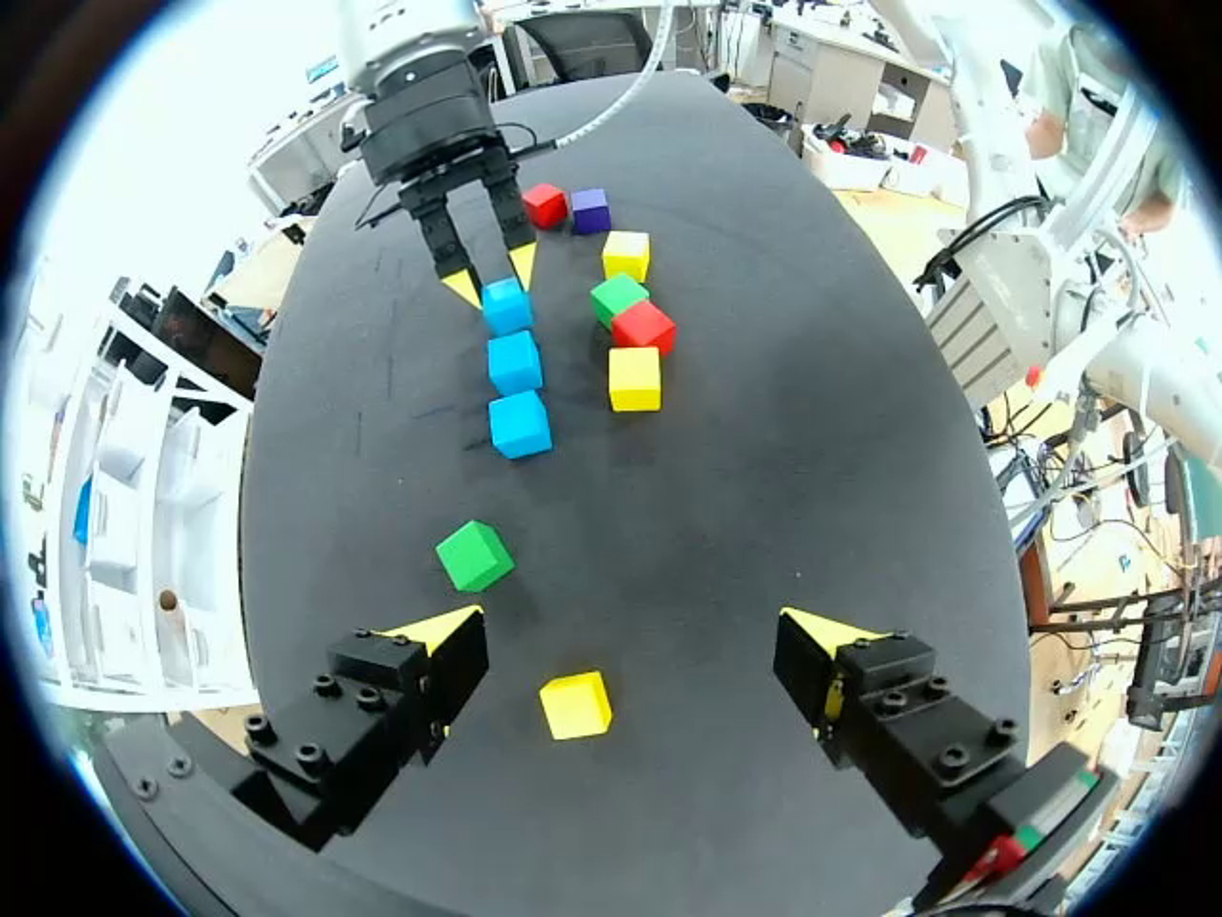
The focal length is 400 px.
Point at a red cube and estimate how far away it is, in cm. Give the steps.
Position in the image: (642, 325)
Edges: (613, 320), (677, 331)
Size in the image = sqrt((677 - 613)^2 + (331 - 320)^2) = 65 px
Actual size: about 4.2 cm
Distance = focal length * actual size / size in the image = 400 * 4.2 / 65 = 25.8 cm
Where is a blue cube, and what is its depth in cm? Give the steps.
Position in the image: (520, 415)
Edges: (512, 397), (527, 456)
Size in the image = sqrt((527 - 512)^2 + (456 - 397)^2) = 61 px
Actual size: about 3.8 cm
Distance = focal length * actual size / size in the image = 400 * 3.8 / 61 = 24.9 cm
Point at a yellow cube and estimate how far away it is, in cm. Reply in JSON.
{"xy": [575, 698], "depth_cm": 18.5}
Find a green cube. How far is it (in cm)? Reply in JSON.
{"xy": [472, 554], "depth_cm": 21.1}
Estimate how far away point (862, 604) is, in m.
0.214
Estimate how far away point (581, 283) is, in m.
0.299
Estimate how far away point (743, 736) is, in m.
0.196
